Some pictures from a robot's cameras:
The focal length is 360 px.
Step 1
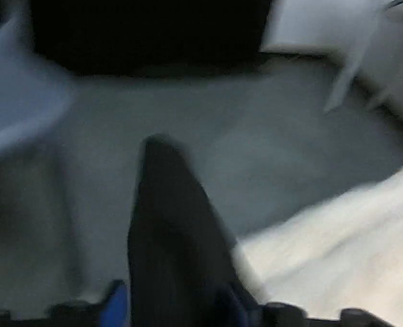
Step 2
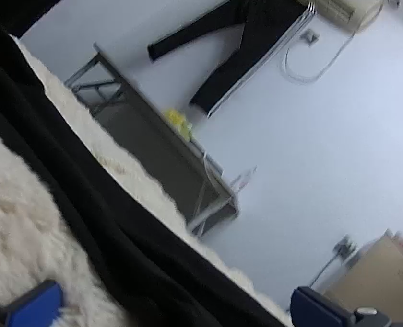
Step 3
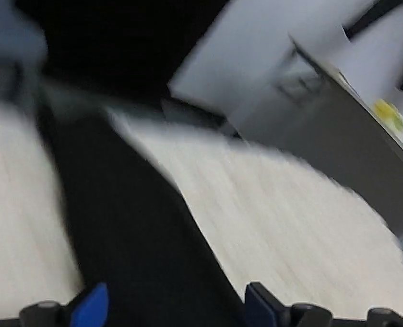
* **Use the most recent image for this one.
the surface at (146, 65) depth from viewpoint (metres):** 1.70
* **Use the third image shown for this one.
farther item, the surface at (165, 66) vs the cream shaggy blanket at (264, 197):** surface at (165, 66)
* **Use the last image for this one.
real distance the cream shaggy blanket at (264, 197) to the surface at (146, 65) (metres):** 1.40
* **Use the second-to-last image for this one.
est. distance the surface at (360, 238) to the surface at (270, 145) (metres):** 0.67
